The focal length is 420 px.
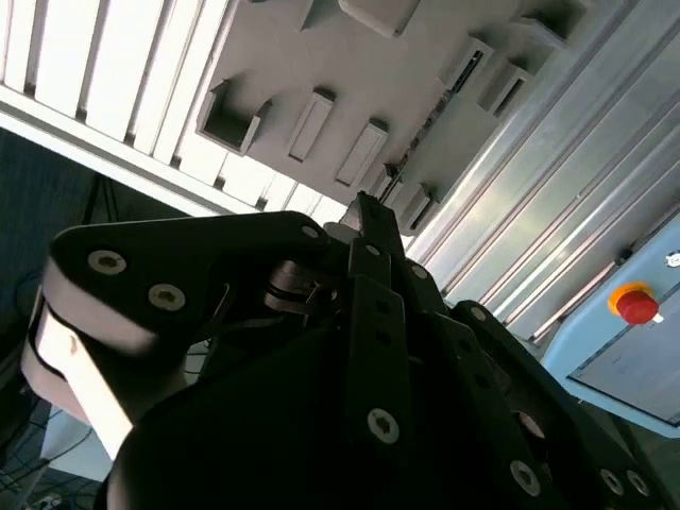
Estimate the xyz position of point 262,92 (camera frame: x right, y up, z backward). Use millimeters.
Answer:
(-57, 120, -316)

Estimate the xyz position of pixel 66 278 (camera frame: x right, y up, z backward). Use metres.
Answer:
(-0.046, -0.005, -0.071)

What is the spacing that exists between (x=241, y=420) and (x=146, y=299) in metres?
0.028

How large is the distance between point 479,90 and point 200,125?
20.4 centimetres

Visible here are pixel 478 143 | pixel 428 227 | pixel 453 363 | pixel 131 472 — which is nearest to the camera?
pixel 131 472

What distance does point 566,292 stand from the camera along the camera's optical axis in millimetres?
415

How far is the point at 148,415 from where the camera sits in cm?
6.0

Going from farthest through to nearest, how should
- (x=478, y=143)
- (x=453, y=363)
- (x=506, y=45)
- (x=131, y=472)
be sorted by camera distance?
(x=478, y=143)
(x=506, y=45)
(x=453, y=363)
(x=131, y=472)

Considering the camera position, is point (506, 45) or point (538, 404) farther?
point (506, 45)

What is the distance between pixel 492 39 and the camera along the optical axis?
29.3 cm

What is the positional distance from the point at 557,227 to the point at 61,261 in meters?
0.392

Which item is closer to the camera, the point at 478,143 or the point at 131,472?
the point at 131,472

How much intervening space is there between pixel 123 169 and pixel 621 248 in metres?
0.452

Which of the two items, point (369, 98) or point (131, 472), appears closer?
point (131, 472)

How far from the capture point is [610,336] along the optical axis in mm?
401

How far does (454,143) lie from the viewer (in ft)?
1.089

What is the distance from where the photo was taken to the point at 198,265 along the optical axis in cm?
8.8

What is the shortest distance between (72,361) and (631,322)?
0.426 m

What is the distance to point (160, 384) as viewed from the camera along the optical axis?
7.4cm

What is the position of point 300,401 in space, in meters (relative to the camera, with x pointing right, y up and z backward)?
(-0.007, -0.026, -0.073)

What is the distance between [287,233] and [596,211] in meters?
0.353

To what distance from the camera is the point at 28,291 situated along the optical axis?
1.462 metres

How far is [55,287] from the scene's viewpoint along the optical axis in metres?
0.073
